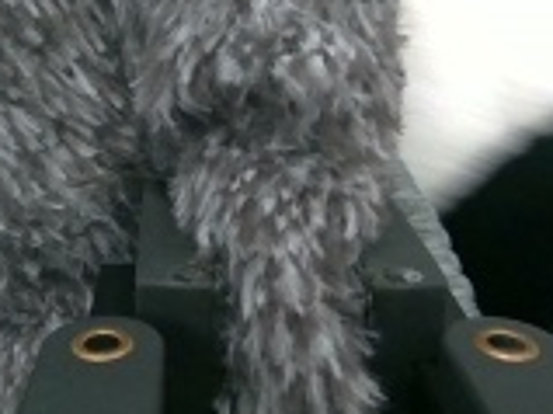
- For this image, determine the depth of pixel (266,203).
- around 81mm
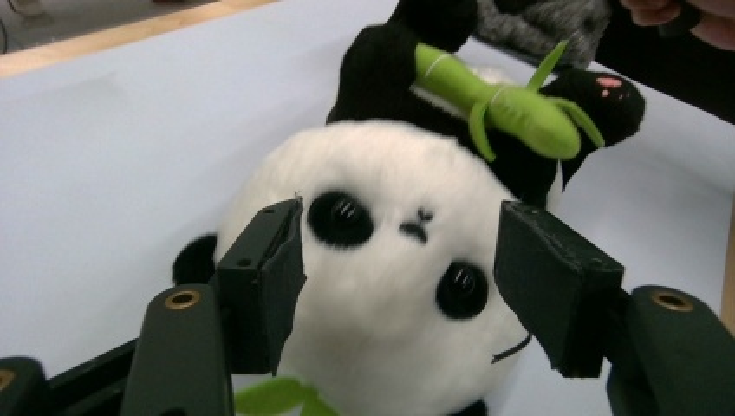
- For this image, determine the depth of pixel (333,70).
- around 366mm
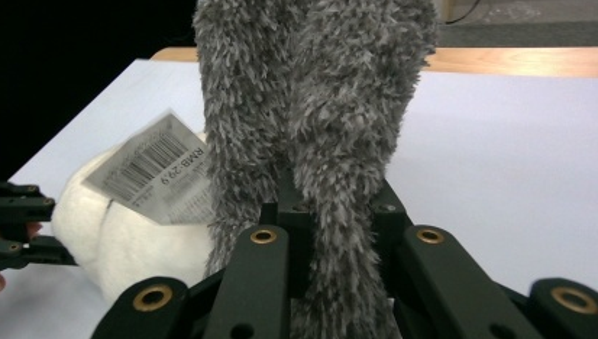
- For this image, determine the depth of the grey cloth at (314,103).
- around 82mm
